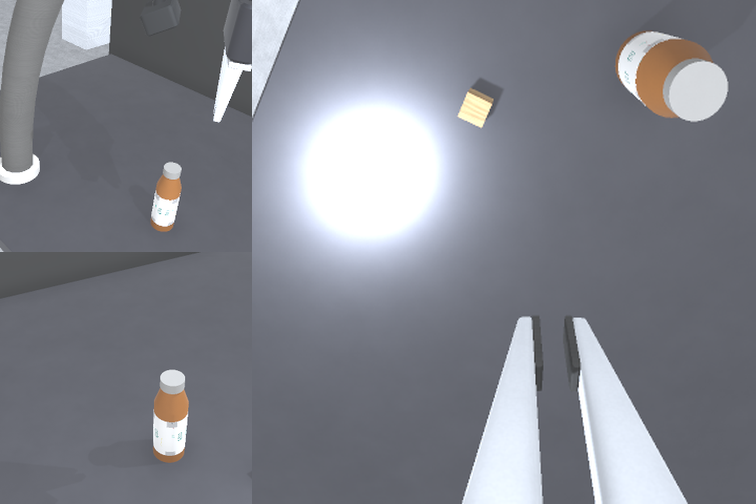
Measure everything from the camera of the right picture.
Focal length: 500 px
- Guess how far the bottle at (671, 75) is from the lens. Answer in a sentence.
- From the lens, the bottle at (671, 75) is about 26 centimetres away.
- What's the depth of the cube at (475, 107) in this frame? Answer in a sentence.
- Judging by eye, the cube at (475, 107) is 38 centimetres from the camera.
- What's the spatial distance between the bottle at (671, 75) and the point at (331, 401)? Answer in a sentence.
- In the real scene, the bottle at (671, 75) and the point at (331, 401) are separated by 47 centimetres, point to point.
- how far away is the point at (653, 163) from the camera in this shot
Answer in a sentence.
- The point at (653, 163) appears at a camera distance of 41 centimetres.
